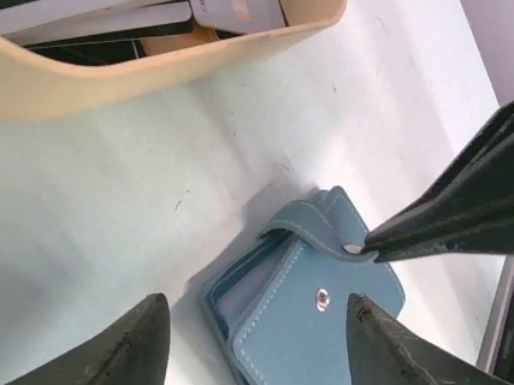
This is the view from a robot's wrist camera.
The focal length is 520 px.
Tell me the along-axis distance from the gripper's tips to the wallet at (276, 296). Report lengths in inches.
roughly 1.0in

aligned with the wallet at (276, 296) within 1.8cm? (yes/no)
no

